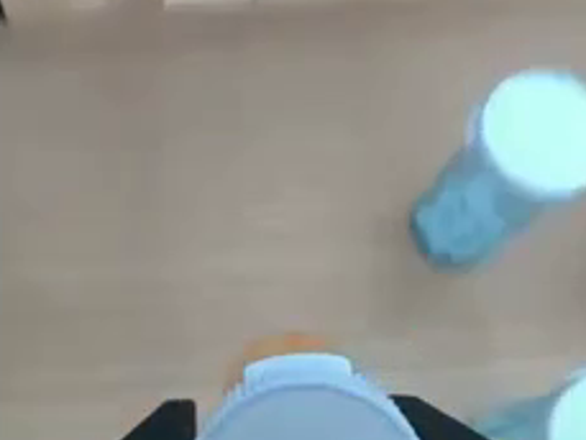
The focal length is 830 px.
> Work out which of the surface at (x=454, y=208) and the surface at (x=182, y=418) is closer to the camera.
surface at (x=182, y=418)
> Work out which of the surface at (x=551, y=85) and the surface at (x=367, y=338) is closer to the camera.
surface at (x=551, y=85)
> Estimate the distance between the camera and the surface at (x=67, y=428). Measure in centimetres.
19.7
